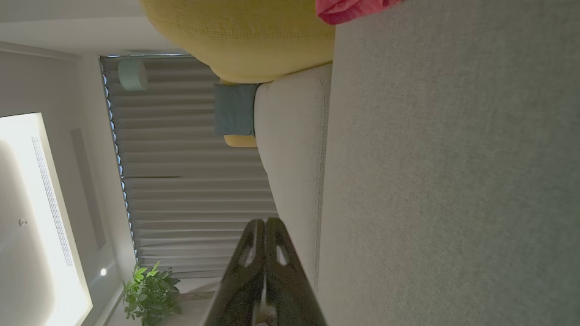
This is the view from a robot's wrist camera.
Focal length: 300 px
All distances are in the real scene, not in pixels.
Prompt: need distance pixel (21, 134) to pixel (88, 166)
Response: Looks like 1.10 m.

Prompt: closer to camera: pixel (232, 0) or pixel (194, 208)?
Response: Pretty sure it's pixel (232, 0).

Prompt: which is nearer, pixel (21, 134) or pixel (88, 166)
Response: Pixel (21, 134) is closer to the camera.

